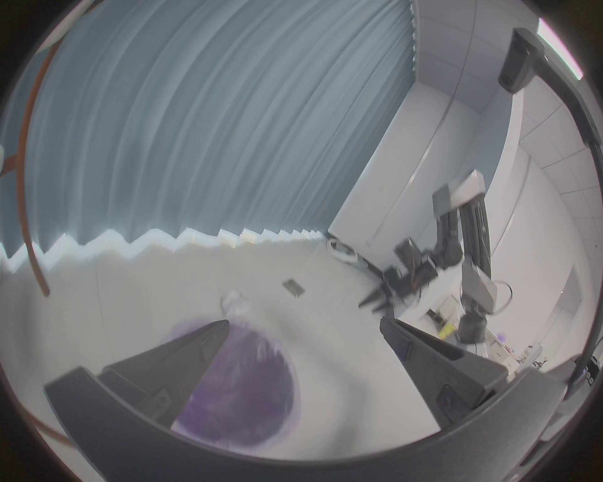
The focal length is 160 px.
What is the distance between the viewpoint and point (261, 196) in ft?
3.376

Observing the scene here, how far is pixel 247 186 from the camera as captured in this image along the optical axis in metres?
0.859

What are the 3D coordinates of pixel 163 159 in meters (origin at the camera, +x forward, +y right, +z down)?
(0.462, -0.521, -0.310)

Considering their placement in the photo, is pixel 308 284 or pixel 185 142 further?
pixel 308 284

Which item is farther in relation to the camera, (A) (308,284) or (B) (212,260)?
(A) (308,284)

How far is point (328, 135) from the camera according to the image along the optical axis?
3.427 feet

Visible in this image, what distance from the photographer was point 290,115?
72.8cm

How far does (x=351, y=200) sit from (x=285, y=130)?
60.92 inches

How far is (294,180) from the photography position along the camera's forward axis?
3.672ft

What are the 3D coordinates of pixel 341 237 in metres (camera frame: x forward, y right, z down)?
(2.251, 0.564, -0.062)

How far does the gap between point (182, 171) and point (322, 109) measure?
2.862 feet

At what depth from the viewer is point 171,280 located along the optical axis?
502 millimetres

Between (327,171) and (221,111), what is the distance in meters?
0.999

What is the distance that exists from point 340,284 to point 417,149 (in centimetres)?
190.0

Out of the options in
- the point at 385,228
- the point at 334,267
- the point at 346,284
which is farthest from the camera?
the point at 385,228

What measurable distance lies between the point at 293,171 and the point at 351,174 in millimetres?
1016

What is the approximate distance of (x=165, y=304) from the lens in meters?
0.418

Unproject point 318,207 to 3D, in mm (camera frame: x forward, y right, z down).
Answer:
(1663, 182, -351)

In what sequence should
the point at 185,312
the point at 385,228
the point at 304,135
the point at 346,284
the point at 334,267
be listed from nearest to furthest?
the point at 185,312, the point at 304,135, the point at 346,284, the point at 334,267, the point at 385,228

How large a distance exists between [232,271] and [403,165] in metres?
2.178

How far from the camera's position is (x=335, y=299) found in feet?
3.376

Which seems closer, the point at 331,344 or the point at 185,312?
the point at 185,312

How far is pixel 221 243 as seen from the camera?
88.4 centimetres
